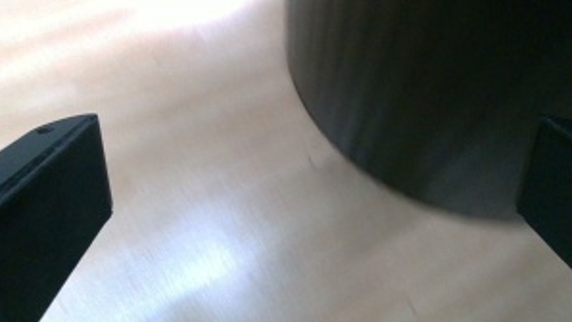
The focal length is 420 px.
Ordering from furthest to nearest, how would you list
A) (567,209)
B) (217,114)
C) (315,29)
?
(217,114) > (315,29) > (567,209)

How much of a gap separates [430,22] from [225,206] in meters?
0.108

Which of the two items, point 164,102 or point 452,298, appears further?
point 164,102

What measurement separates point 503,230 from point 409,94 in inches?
3.42

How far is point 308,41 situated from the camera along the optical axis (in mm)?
162

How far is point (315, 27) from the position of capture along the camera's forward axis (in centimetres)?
15.0

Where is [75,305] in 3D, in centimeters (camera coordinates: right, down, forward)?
(-7.7, 5.3, 15.5)

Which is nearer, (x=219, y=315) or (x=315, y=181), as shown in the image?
(x=219, y=315)

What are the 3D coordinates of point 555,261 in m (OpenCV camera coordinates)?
(0.111, 0.041, 0.172)

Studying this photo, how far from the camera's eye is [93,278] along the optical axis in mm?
160

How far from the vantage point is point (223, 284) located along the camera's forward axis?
0.528ft

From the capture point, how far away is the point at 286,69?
209mm

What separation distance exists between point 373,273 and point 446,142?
0.060m

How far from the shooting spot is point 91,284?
0.521 feet

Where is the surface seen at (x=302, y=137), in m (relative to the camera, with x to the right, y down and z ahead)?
(0.008, -0.011, 0.192)

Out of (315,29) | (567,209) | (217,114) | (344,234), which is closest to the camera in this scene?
(567,209)

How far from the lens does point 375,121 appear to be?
0.153m

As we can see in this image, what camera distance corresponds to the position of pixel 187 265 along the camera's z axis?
163 mm

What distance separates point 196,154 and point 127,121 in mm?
37

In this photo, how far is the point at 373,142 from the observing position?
0.164 m

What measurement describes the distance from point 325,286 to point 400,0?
107 millimetres

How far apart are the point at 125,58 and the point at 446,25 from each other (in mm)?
160

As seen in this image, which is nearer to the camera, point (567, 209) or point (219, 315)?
point (567, 209)
